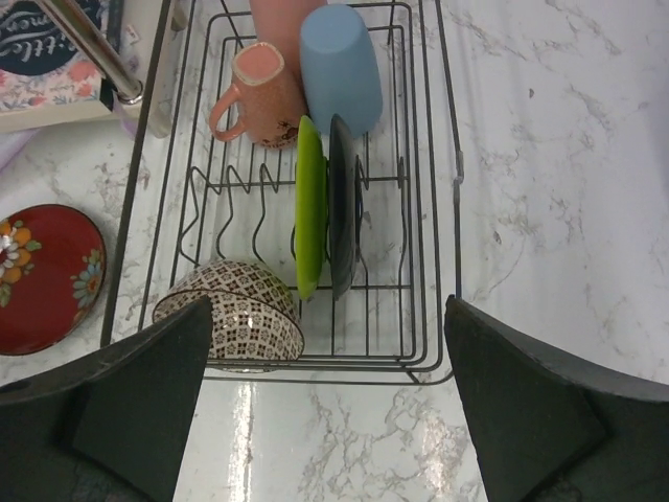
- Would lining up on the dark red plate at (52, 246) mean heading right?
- no
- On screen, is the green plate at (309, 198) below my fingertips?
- no
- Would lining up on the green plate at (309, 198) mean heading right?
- no
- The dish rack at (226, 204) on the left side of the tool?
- yes
